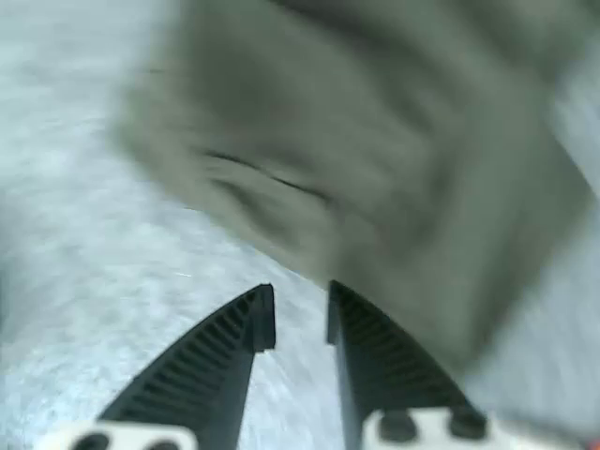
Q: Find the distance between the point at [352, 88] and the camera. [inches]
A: 7.9
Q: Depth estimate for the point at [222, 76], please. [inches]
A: 8.1
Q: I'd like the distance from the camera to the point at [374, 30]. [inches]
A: 7.6
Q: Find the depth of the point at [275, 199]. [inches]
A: 8.6
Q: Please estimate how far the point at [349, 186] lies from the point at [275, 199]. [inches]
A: 1.5
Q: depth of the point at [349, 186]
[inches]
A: 8.4
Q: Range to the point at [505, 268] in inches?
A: 8.4
